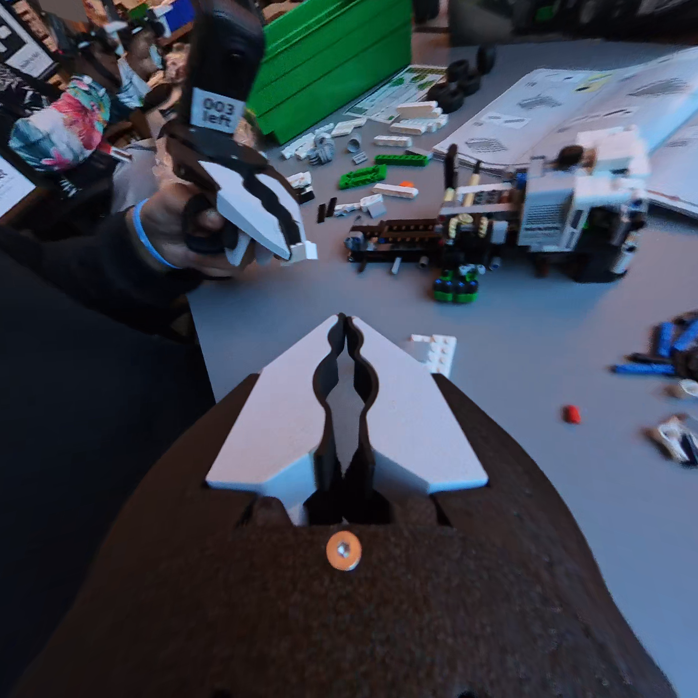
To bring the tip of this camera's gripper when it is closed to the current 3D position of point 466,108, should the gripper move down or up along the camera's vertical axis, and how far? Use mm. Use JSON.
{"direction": "up", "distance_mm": 287}

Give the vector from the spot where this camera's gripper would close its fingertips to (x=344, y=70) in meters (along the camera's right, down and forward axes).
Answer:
(-0.006, -0.417, 0.302)

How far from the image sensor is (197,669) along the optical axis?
38mm

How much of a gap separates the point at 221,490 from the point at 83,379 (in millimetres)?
233

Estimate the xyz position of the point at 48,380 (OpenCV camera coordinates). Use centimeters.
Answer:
(-20.5, 2.1, 20.0)

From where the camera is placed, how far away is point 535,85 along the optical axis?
34.0 centimetres

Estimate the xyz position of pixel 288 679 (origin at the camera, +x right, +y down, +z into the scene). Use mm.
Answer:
(-8, 42, 38)

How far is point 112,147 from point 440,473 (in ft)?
4.41

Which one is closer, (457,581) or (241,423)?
(457,581)

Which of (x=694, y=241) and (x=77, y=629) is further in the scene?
(x=694, y=241)

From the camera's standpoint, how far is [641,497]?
14.1 centimetres

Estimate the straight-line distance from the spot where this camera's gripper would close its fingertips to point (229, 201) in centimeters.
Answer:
12.3

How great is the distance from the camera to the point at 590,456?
15.6 centimetres

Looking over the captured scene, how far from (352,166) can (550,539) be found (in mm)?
432

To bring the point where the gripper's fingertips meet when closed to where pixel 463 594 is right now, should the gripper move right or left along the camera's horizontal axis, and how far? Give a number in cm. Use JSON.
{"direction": "right", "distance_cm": 1.8}

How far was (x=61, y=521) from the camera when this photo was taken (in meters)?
0.17

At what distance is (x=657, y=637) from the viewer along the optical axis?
0.12 m

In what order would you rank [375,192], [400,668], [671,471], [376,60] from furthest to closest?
[376,60] > [375,192] > [671,471] > [400,668]

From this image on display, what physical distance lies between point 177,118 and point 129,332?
0.631 feet

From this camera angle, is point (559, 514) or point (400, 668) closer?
point (400, 668)

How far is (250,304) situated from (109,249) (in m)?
0.14

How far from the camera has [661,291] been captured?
0.612 ft

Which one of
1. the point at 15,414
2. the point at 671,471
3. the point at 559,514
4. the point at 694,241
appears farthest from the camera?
the point at 694,241

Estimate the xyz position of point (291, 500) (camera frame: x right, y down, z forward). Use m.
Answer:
(-0.014, 0.036, 0.070)

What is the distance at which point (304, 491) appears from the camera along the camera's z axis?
0.234 ft

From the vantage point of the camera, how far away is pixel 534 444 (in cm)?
16.6

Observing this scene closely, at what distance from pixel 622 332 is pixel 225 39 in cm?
32.6
